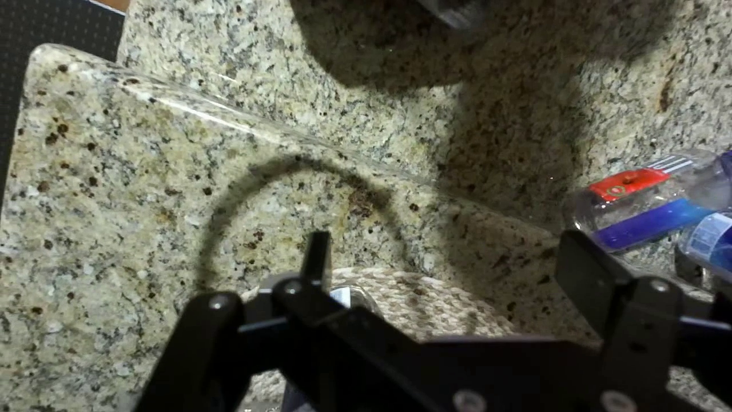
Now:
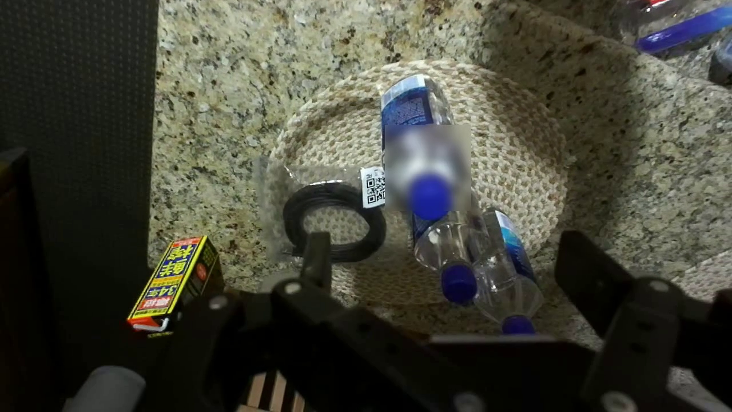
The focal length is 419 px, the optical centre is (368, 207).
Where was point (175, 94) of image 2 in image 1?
[13, 311]
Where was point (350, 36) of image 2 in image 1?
[257, 240]
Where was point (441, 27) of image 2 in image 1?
[372, 230]
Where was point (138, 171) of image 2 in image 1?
hidden
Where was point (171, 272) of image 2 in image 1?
out of view
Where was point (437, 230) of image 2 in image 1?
out of view
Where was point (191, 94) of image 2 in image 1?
[36, 310]
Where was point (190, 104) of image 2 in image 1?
[34, 323]
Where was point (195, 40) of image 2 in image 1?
[48, 245]
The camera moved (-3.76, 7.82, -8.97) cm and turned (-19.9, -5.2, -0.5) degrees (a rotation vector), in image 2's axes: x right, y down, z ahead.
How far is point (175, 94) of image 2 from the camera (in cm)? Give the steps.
In image 1: (13, 311)
Lens distortion: small
Corrected for the turn = (13, 311) rotated by (19.9, 5.2, 0.5) degrees = (80, 159)
Parallax in x = 80 - 175 = -95 px
Pixels from centre = 80 - 368 = -288 px
Depth = (focal length · move right - pixels from centre · move ahead) / parallax = (419 · (-3.76) - (-288) · (-8.97)) / (-95) = (-1575.44 - 2583.36) / (-95) = -4158.8 / (-95) = 43.8 cm
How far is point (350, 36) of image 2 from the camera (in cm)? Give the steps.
In image 1: (257, 240)
Lens distortion: small
Corrected for the turn = (257, 240) rotated by (19.9, 5.2, 0.5) degrees = (295, 91)
Parallax in x = 295 - 350 = -55 px
Pixels from centre = 295 - 368 = -73 px
Depth = (focal length · move right - pixels from centre · move ahead) / parallax = (419 · (-3.76) - (-73) · (-8.97)) / (-55) = (-1575.44 - 654.81) / (-55) = -2230.25 / (-55) = 40.5 cm
